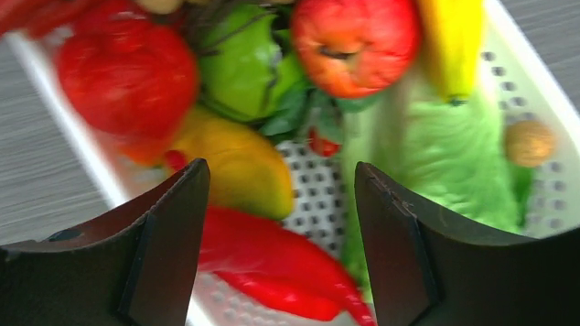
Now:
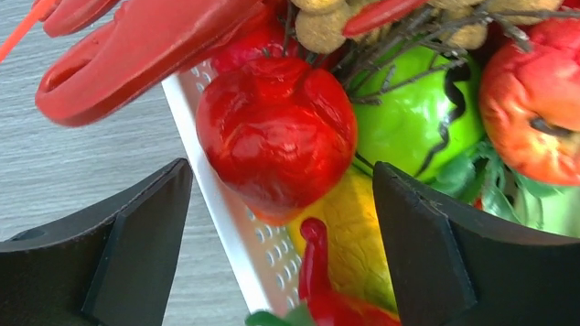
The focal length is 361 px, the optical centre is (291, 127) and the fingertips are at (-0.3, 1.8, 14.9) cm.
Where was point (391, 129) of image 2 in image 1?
[232, 73]
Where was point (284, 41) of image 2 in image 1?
[132, 7]
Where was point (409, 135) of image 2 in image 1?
[246, 76]
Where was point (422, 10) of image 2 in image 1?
out of view
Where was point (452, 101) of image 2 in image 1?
[275, 45]
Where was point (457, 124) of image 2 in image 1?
[283, 63]
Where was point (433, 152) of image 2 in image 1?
[268, 87]
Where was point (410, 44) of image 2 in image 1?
[234, 1]
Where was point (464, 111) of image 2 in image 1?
[287, 52]
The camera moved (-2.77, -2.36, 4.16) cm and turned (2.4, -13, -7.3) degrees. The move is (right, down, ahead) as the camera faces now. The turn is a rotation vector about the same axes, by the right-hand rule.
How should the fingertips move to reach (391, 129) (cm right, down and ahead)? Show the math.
In image 1: (232, 73)
Lens distortion: small
Without the rotation = (232, 73) rotated by (-2.4, 13, 7.3) degrees = (321, 87)
Parallax in x = 321 - 391 = -70 px
Pixels from centre = 321 - 291 = 30 px
Depth = (focal length * move right - pixels from centre * move ahead) / parallax = (361 * (-2.77) - 30 * 4.16) / (-70) = (-999.97 - 124.8) / (-70) = -1124.77 / (-70) = 16.1 cm
Right of the camera = (x - centre x) * depth / focal length = (391 - 291) * 16.1 / 361 = 4.5 cm
Down from the camera = (y - centre y) * depth / focal length = (129 - 127) * 16.1 / 361 = 0.1 cm
Offset = (right, down, depth) - fingertips = (4.5, 0.1, 16.1) - (-0.3, 1.8, 14.9) = (4.8, -1.7, 1.2) cm
Would the fingertips close on that exact spot? no
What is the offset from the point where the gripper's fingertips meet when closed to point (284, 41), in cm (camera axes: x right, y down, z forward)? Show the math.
In image 1: (132, 7)
Lens distortion: small
Without the rotation = (132, 7) rotated by (-2.4, 13, 7.3) degrees = (237, 18)
Parallax in x = 237 - 284 = -47 px
Pixels from centre = 237 - 291 = -54 px
Depth = (focal length * move right - pixels from centre * move ahead) / parallax = (361 * (-2.77) - (-54) * 4.16) / (-47) = (-999.97 - (-224.64)) / (-47) = -775.33 / (-47) = 16.5 cm
Right of the camera = (x - centre x) * depth / focal length = (284 - 291) * 16.5 / 361 = -0.3 cm
Down from the camera = (y - centre y) * depth / focal length = (41 - 127) * 16.5 / 361 = -3.9 cm
Offset = (right, down, depth) - fingertips = (-0.3, -3.9, 16.5) - (-0.3, 1.8, 14.9) = (0.0, -5.7, 1.6) cm
Would the fingertips close on that exact spot? no
